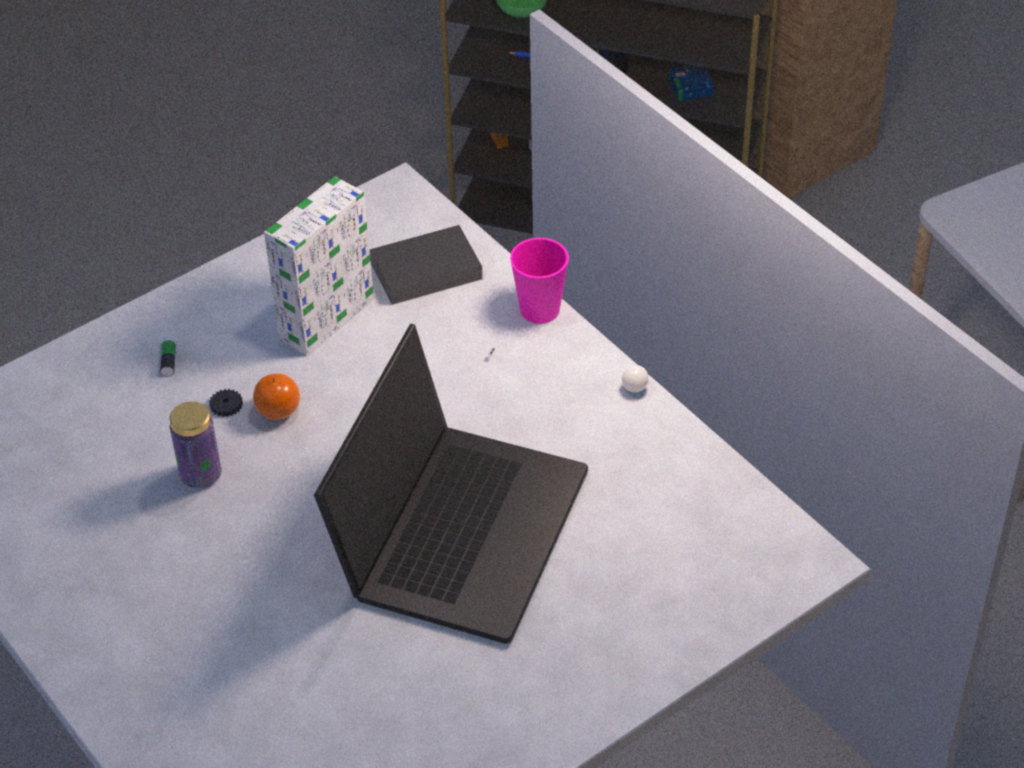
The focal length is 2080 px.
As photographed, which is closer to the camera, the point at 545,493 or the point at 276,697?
the point at 276,697

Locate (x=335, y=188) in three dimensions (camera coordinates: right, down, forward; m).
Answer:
(-0.258, -0.286, 3.045)

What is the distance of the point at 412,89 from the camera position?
4.989m

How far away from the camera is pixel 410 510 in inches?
113.91

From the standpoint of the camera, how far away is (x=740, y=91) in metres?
4.302

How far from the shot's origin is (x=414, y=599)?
2787 millimetres

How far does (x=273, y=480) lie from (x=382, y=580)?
0.827 ft

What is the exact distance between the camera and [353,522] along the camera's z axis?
275.5 centimetres

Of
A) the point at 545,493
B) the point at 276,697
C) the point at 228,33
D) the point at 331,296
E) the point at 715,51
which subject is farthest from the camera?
the point at 228,33

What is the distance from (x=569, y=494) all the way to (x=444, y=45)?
5.441 feet

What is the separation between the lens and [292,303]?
10.016 feet

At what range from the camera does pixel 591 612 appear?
2.781m

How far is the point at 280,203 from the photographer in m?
4.716

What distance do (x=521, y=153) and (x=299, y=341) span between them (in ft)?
5.226

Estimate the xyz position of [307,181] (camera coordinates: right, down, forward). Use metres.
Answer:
(-0.468, -0.463, 4.766)

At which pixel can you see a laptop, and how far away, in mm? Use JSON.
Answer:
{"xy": [441, 508], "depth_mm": 2893}

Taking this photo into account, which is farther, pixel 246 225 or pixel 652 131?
pixel 246 225

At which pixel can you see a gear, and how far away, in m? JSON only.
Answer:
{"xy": [226, 402], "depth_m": 3.056}

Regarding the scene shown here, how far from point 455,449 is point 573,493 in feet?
0.611
